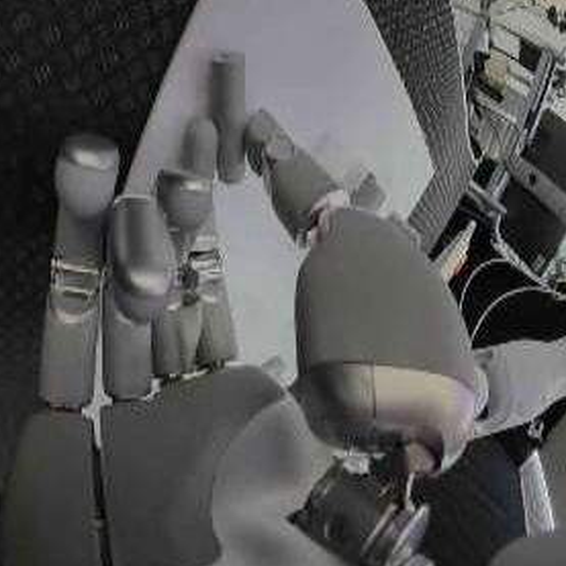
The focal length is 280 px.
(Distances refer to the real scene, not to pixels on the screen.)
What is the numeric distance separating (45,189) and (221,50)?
92mm

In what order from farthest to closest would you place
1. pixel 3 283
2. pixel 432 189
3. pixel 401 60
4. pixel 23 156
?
pixel 432 189
pixel 401 60
pixel 3 283
pixel 23 156

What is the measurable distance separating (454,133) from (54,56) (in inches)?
18.77

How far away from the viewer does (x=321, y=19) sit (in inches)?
4.50

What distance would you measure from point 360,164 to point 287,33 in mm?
126

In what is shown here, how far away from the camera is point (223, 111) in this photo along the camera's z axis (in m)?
0.11

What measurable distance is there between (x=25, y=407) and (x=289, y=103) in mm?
261

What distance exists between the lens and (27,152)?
0.07m

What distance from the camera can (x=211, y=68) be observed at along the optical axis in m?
0.10

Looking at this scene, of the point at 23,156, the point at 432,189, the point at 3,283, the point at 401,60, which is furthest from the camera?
the point at 432,189

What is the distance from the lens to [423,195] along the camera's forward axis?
396 millimetres

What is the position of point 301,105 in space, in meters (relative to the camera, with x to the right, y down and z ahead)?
(0.012, -0.079, 0.140)

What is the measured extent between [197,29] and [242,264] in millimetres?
130

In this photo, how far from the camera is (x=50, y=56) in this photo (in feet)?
0.19

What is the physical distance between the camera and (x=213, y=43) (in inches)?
3.56

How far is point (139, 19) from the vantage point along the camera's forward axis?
0.07 metres

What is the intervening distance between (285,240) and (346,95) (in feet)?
0.31

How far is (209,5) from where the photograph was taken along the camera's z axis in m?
0.08

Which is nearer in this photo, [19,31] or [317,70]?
[19,31]

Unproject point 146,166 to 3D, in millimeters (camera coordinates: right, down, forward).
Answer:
(-60, -40, 105)

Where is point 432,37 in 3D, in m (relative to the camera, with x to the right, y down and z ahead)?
(0.145, -0.166, 0.188)

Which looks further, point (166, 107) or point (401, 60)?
point (401, 60)
